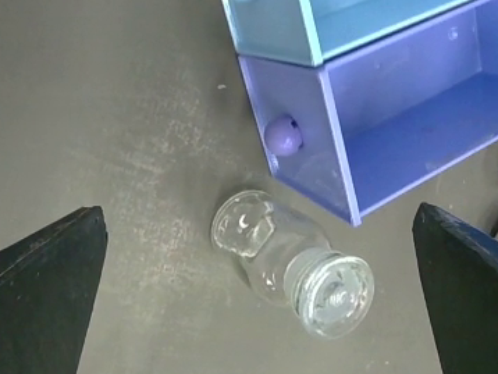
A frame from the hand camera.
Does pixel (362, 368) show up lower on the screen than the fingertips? Yep.
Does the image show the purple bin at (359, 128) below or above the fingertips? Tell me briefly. The purple bin at (359, 128) appears above the fingertips in the image.
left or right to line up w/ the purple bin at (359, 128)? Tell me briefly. It's right for the purple bin.
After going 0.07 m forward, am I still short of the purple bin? yep
